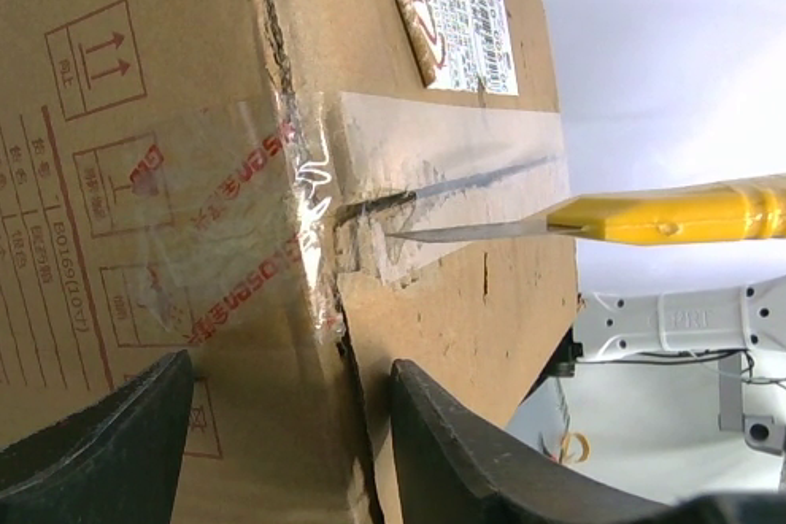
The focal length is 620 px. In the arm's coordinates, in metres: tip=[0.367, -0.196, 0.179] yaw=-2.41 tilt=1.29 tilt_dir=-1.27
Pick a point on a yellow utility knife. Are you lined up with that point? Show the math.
Yellow utility knife: pixel (770, 205)
Spot straight below the gripper: (287, 369)
Offset right in the picture ≈ -0.002 m
Offset up in the picture ≈ 0.023 m
Picture right, in the arm's axes = (cos(yaw), sin(yaw)) = (cos(-2.41), sin(-2.41)) = (-0.744, -0.668)
Picture up, in the arm's axes = (-sin(yaw), cos(yaw)) = (0.668, -0.744)
Move = offset right × picture right + offset up × picture up = -0.002 × (-0.744, -0.668) + 0.023 × (0.668, -0.744) = (0.017, -0.016) m
New position = tip + move = (0.367, -0.196) + (0.017, -0.016) = (0.384, -0.212) m
Distance to move = √(0.017² + (-0.016)²) = 0.023 m
Lined up (within 0.02 m)? 0.023 ≥ 0.02, so no
